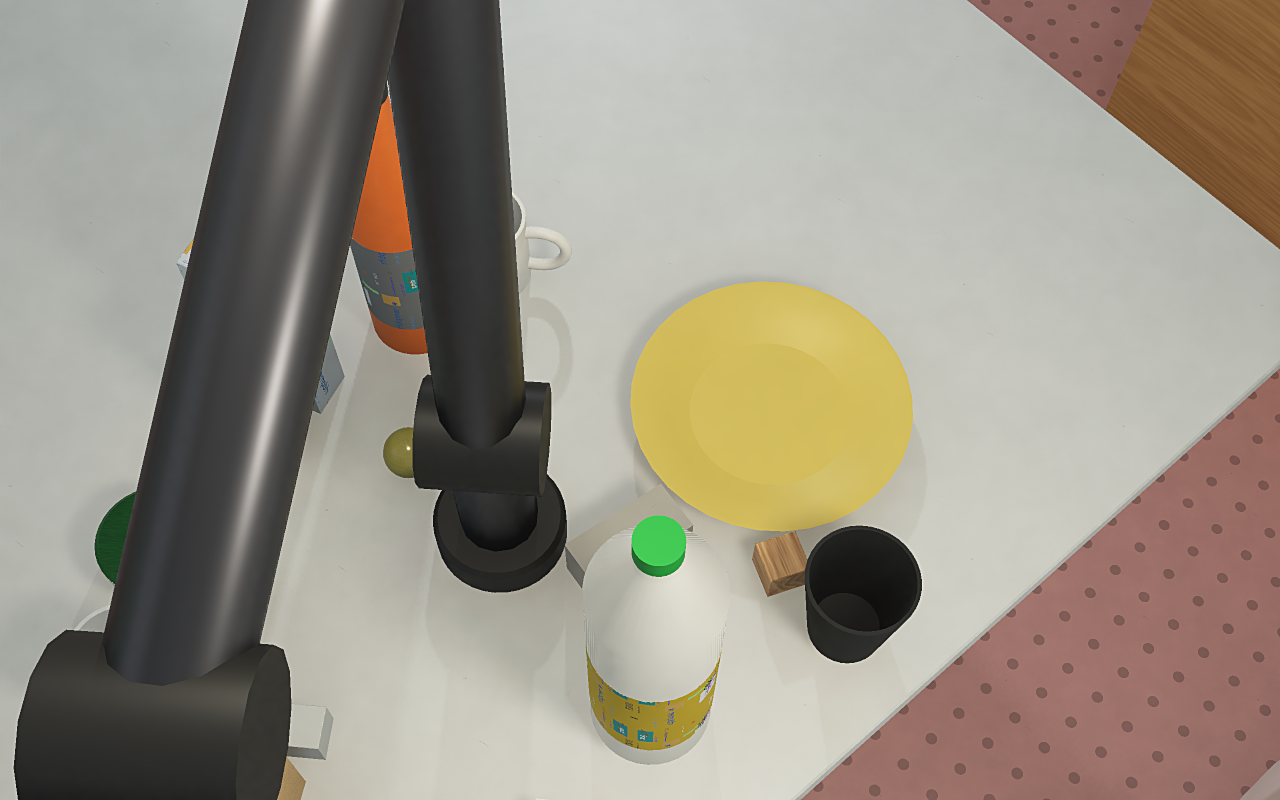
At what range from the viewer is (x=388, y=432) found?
1189 mm

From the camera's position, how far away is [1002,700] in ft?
6.086

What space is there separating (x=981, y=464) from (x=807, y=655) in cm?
21.5

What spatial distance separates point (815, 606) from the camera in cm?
102.0

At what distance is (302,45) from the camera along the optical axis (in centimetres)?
56.0

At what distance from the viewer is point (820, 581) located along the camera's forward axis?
109.0 centimetres

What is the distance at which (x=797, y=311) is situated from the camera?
1.228 meters

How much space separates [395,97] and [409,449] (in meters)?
0.442

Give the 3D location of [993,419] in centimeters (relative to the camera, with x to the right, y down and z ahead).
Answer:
(28.5, 1.6, 119.9)

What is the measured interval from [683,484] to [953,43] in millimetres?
529

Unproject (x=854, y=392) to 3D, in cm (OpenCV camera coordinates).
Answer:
(17.3, -0.6, 120.2)

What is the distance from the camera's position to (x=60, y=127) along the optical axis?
1.329m

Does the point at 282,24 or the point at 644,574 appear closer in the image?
the point at 282,24

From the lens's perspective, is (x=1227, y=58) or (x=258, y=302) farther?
(x=1227, y=58)

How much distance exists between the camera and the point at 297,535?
1.147m

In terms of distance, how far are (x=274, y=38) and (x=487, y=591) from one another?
0.628m

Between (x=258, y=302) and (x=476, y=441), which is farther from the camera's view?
(x=476, y=441)
